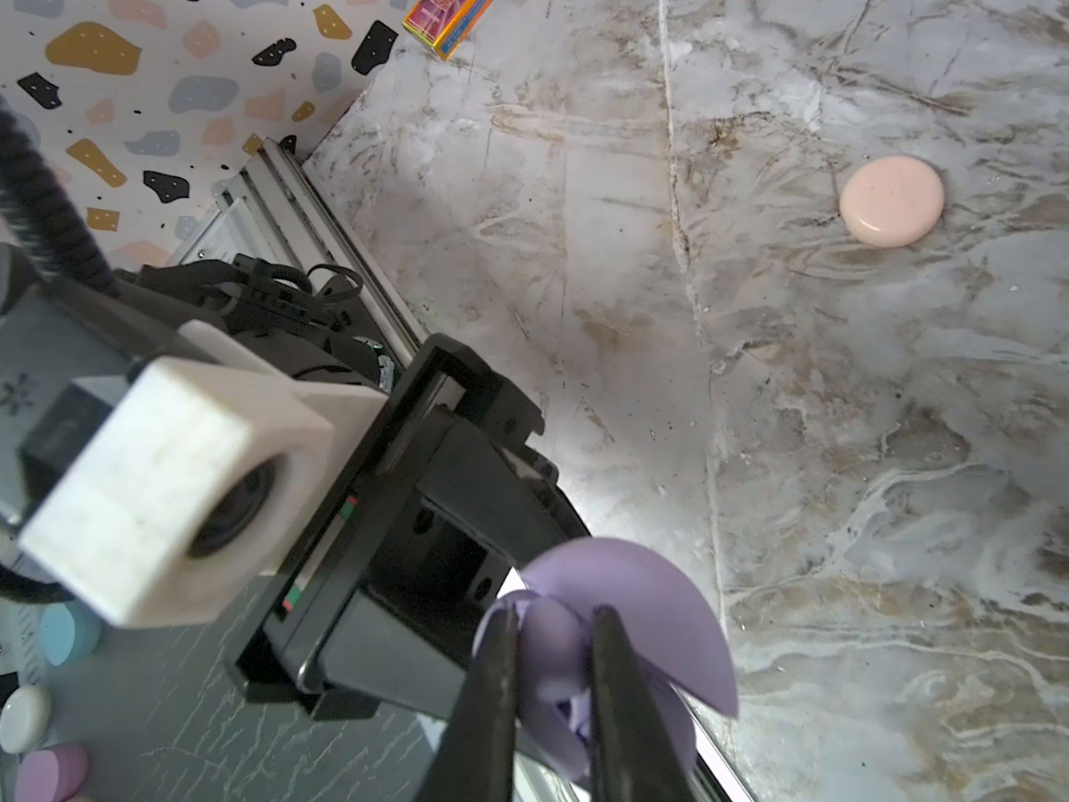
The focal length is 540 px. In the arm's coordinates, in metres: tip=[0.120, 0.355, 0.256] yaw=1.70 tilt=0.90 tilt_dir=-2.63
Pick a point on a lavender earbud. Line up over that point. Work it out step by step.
Lavender earbud: pixel (551, 640)
Where the gripper would land: (548, 636)
Offset right in the picture ≈ 0.002 m
Offset up in the picture ≈ 0.001 m
Picture right, in the arm's axes = (cos(yaw), sin(yaw)) = (cos(1.70), sin(1.70)) = (-0.129, 0.992)
Picture up, in the arm's axes = (-sin(yaw), cos(yaw)) = (-0.992, -0.129)
Move = offset right × picture right + offset up × picture up = 0.002 × (-0.129, 0.992) + 0.001 × (-0.992, -0.129) = (-0.001, 0.002) m
New position = tip + move = (0.120, 0.355) + (-0.001, 0.002) = (0.119, 0.357) m
Distance to move = √((-0.001)² + 0.002²) = 0.002 m
Already lined up (within 0.02 m)? 0.002 < 0.02, so yes
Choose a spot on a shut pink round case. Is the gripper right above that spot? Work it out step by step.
Shut pink round case: pixel (891, 199)
Where the gripper would land: (548, 636)
Offset right in the picture ≈ 0.108 m
Offset up in the picture ≈ 0.179 m
Picture right, in the arm's axes = (cos(yaw), sin(yaw)) = (cos(1.70), sin(1.70)) = (-0.129, 0.992)
Picture up, in the arm's axes = (-sin(yaw), cos(yaw)) = (-0.992, -0.129)
Move = offset right × picture right + offset up × picture up = 0.108 × (-0.129, 0.992) + 0.179 × (-0.992, -0.129) = (-0.192, 0.084) m
New position = tip + move = (0.120, 0.355) + (-0.192, 0.084) = (-0.072, 0.439) m
Distance to move = √((-0.192)² + 0.084²) = 0.210 m
Lined up (within 0.02 m)? 0.210 ≥ 0.02, so no
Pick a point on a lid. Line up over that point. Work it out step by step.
Lid: pixel (655, 604)
Where the gripper would land: (548, 636)
Offset right in the picture ≈ 0.015 m
Offset up in the picture ≈ 0.004 m
Picture right, in the arm's axes = (cos(yaw), sin(yaw)) = (cos(1.70), sin(1.70)) = (-0.129, 0.992)
Picture up, in the arm's axes = (-sin(yaw), cos(yaw)) = (-0.992, -0.129)
Move = offset right × picture right + offset up × picture up = 0.015 × (-0.129, 0.992) + 0.004 × (-0.992, -0.129) = (-0.006, 0.014) m
New position = tip + move = (0.120, 0.355) + (-0.006, 0.014) = (0.114, 0.369) m
Distance to move = √((-0.006)² + 0.014²) = 0.015 m
Already lined up (within 0.02 m)? 0.015 < 0.02, so yes
